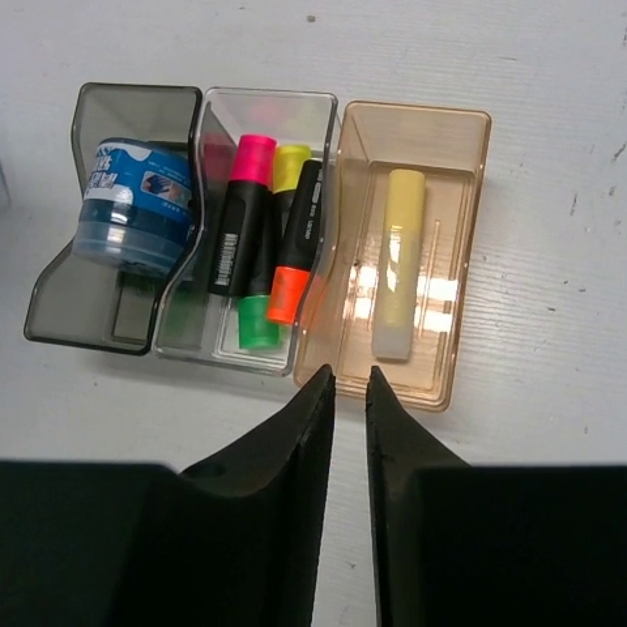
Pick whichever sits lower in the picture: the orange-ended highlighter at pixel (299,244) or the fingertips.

the fingertips

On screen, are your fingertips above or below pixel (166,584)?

above

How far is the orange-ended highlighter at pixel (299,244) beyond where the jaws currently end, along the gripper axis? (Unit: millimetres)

148 millimetres

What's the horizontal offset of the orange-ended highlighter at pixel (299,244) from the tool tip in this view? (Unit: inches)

1.5 inches left

